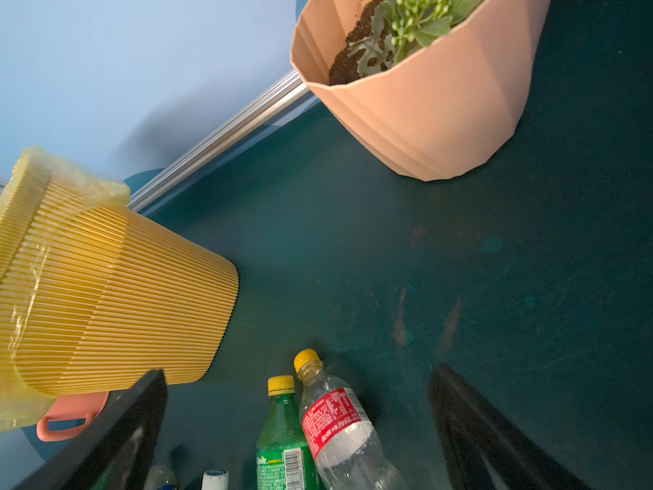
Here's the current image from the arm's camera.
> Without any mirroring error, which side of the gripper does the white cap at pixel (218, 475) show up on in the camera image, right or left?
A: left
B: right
A
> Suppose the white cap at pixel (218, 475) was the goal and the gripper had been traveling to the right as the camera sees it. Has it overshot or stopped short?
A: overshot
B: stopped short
A
